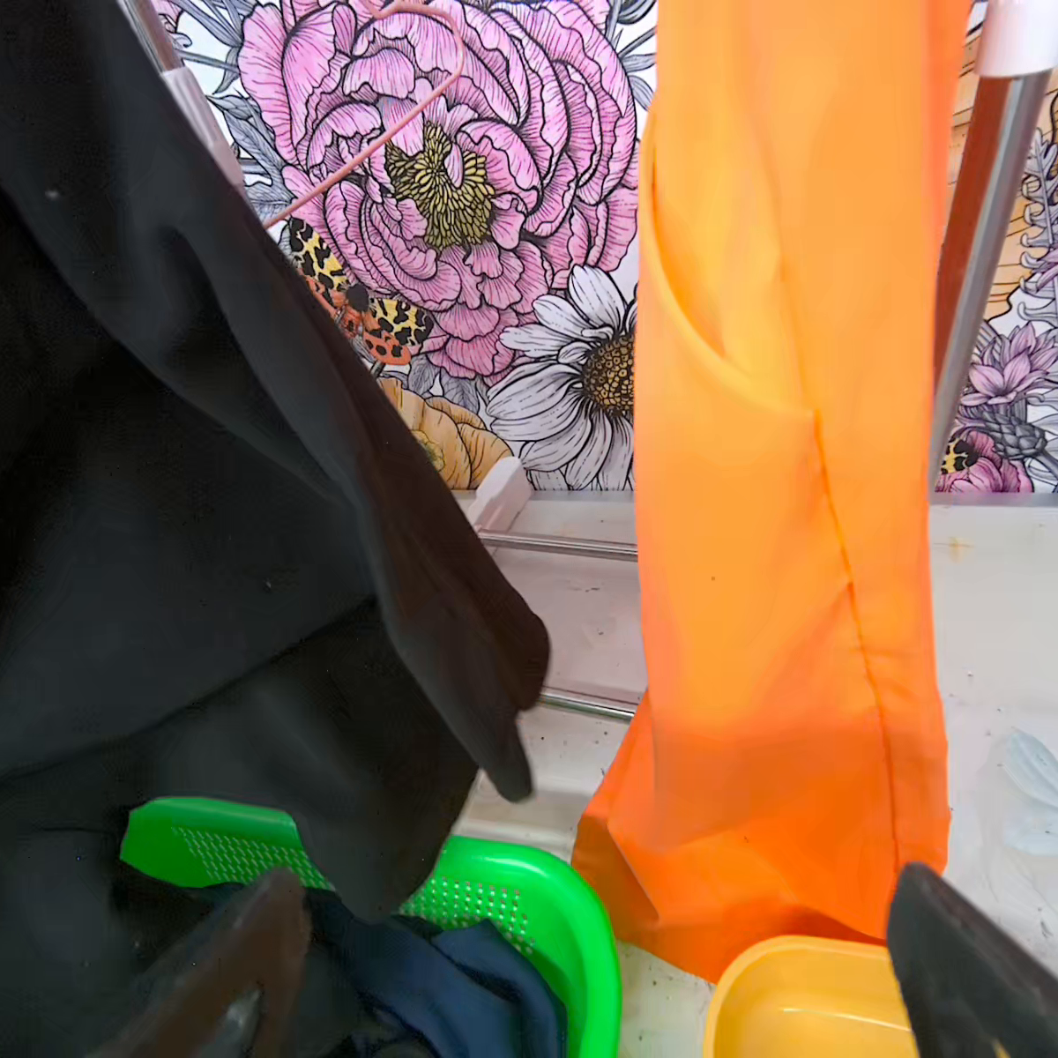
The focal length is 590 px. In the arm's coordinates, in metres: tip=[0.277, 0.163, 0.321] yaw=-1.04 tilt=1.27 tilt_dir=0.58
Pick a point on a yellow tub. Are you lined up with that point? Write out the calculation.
Yellow tub: pixel (806, 997)
Going straight down, the gripper lands: below the image
Offset right in the image ~ 0.064 m
Offset up in the image ~ 0.044 m
Image right, in the arm's axes = (cos(yaw), sin(yaw)) = (cos(-1.04), sin(-1.04)) = (0.506, -0.862)
Image up, in the arm's axes = (-sin(yaw), cos(yaw)) = (0.862, 0.506)
Move = offset right * image right + offset up * image up = 0.064 * (0.506, -0.862) + 0.044 * (0.862, 0.506) = (0.070, -0.033) m
Goal = tip + move = (0.277, 0.163) + (0.070, -0.033) = (0.347, 0.130) m
Distance to move = sqrt(0.070**2 + (-0.033)**2) = 0.077 m
Lined up (within 0.02 m)? 0.077 >= 0.02, so no
